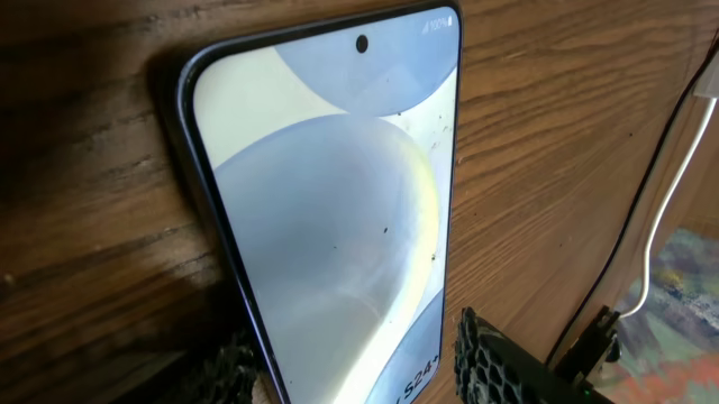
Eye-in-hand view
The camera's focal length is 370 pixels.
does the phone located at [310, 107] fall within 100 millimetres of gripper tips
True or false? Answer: True
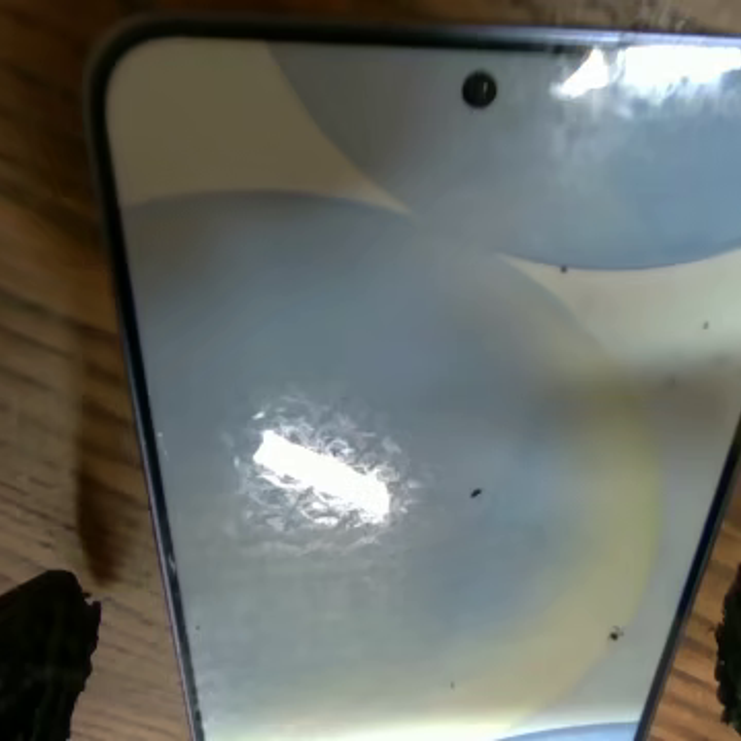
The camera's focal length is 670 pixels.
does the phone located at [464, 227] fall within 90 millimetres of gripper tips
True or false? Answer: True
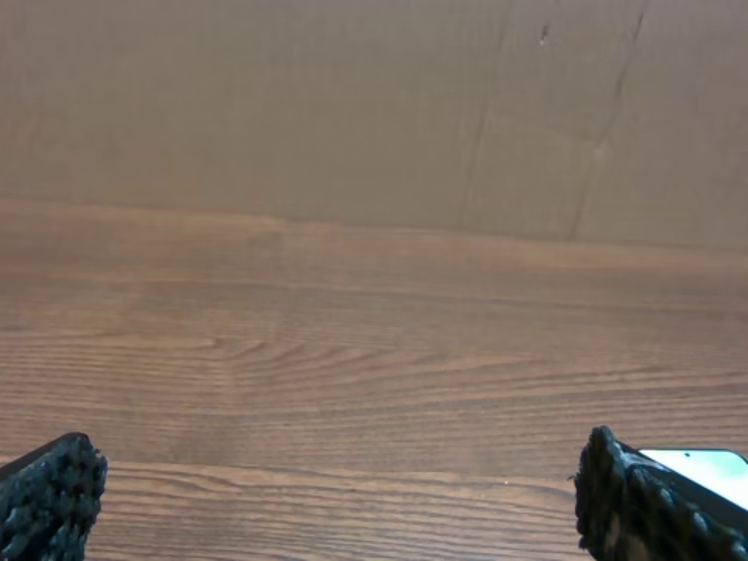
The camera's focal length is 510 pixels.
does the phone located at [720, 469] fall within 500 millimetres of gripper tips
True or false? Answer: True
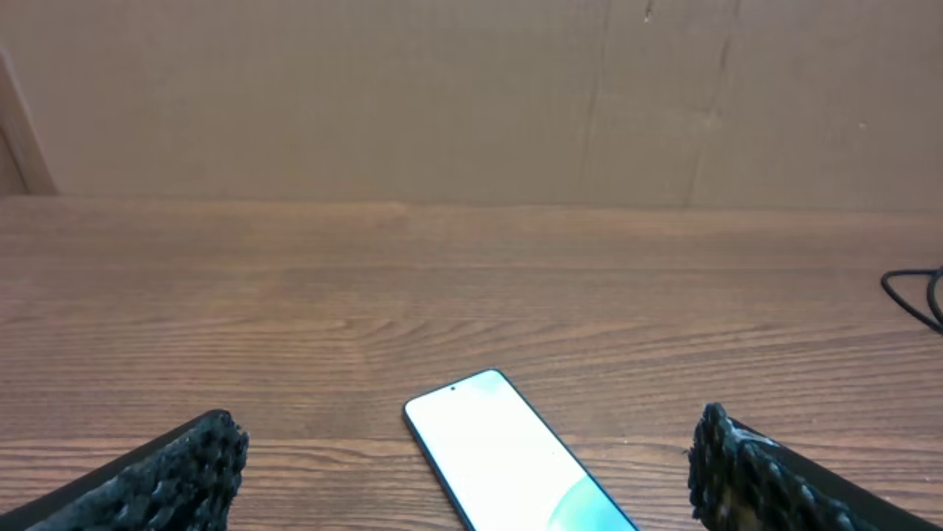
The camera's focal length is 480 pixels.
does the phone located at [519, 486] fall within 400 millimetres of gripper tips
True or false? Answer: True
